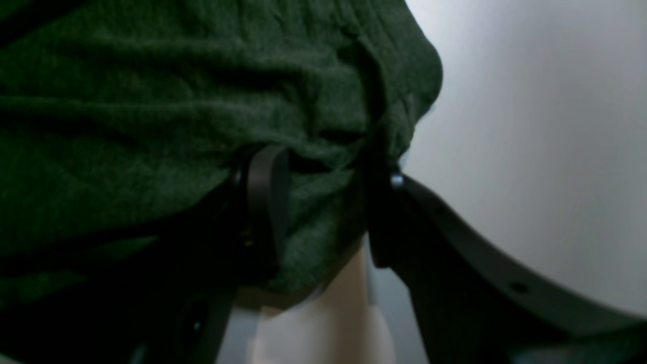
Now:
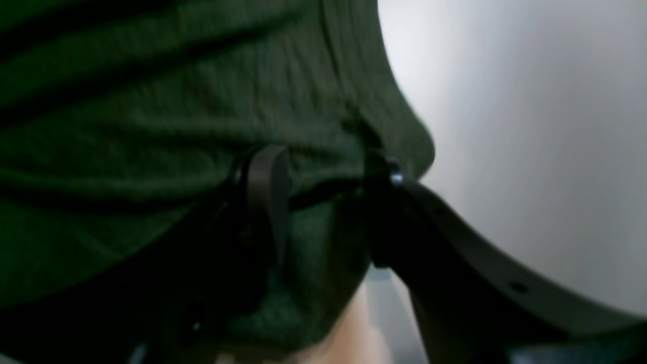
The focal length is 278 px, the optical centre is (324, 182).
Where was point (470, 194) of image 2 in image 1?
[473, 144]
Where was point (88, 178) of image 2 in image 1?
[49, 99]
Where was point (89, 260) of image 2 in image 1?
[55, 189]
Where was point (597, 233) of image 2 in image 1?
[603, 193]
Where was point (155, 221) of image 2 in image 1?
[126, 152]
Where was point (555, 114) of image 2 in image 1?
[576, 62]
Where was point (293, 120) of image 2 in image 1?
[281, 45]
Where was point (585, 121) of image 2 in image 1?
[607, 71]
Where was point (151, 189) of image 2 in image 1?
[120, 116]
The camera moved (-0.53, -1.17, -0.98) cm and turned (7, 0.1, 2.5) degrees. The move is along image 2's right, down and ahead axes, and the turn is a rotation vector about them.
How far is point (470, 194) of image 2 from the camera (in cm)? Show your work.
Match in image 1: (473, 144)
Lens distortion: small
Without the rotation = (473, 144) rotated by (-7, -0.1, -2.5) degrees = (470, 172)
Parallax in y = 172 - 194 = -22 px
Pixels from centre = 172 - 182 = -10 px
Depth = (focal length * move down - pixels from centre * move ahead) / parallax = (278 * (-1.17) - (-10) * (-0.98)) / (-22) = (-325.26 - 9.8) / (-22) = -335.06 / (-22) = 15.2 cm
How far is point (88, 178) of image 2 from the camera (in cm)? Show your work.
Match in image 1: (49, 99)
Lens distortion: small
Without the rotation = (49, 99) rotated by (-7, -0.1, -2.5) degrees = (53, 146)
Parallax in x = 53 - 88 = -35 px
Pixels from centre = 53 - 324 = -271 px
Depth = (focal length * move right - pixels from centre * move ahead) / parallax = (278 * (-0.53) - (-271) * (-0.98)) / (-35) = (-147.34 - 265.58) / (-35) = -412.92 / (-35) = 11.8 cm
